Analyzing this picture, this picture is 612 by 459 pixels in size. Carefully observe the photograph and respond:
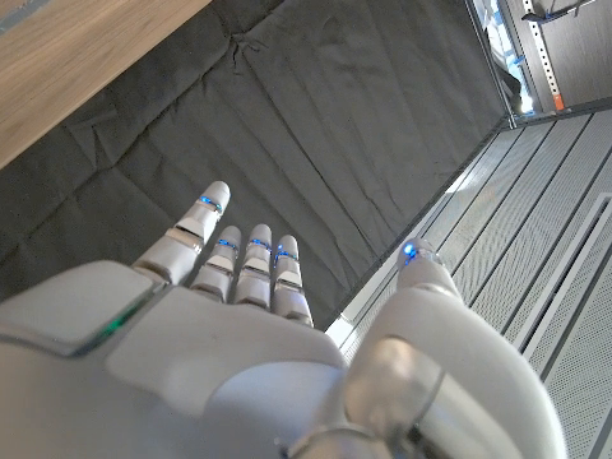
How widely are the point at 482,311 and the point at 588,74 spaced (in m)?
1.647

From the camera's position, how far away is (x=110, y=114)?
1.969 feet

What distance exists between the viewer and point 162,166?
66.9cm

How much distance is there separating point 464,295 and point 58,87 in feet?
6.028

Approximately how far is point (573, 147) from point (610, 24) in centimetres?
62.2

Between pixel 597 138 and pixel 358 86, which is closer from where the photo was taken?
pixel 358 86

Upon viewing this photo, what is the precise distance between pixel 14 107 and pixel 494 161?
2.704 metres

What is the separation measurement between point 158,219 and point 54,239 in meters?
0.201

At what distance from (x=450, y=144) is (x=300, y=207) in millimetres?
651

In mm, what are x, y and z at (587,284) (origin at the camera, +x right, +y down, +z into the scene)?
(1244, 228, 1247)

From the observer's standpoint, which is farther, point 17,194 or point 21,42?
point 17,194

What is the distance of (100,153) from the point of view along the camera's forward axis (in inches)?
23.83

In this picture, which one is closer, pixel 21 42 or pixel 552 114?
pixel 21 42

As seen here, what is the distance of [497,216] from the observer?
185.7 centimetres

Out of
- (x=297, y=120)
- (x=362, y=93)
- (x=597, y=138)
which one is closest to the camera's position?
(x=297, y=120)

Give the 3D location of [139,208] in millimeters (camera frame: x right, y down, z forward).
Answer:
(-390, -45, 662)

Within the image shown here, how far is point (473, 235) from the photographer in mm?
1888

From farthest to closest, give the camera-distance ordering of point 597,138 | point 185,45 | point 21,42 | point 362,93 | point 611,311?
point 597,138, point 611,311, point 362,93, point 185,45, point 21,42

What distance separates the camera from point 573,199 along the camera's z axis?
1.582 m

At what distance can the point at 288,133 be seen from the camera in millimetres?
805

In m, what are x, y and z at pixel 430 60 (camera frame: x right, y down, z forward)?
(0.424, -0.531, 0.977)

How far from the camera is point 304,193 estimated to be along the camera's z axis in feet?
2.811

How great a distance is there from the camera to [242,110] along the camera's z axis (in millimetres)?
733
